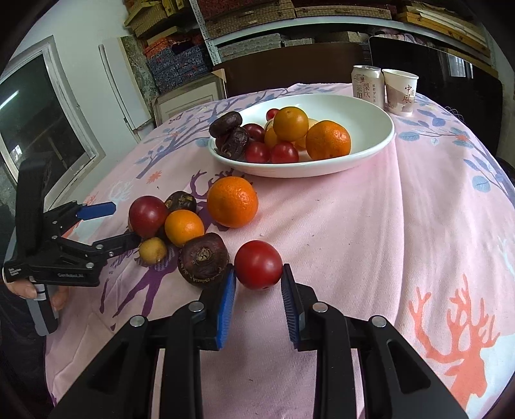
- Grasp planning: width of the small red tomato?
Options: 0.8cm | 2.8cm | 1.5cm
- 2.8cm
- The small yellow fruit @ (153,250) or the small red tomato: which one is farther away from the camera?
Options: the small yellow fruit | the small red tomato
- the small yellow fruit
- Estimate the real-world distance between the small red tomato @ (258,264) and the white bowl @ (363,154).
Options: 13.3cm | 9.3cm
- 13.3cm
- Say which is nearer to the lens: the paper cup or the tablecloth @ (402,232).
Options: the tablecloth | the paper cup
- the tablecloth
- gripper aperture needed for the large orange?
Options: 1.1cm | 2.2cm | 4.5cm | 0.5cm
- 4.5cm
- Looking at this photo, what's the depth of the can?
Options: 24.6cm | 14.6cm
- 24.6cm
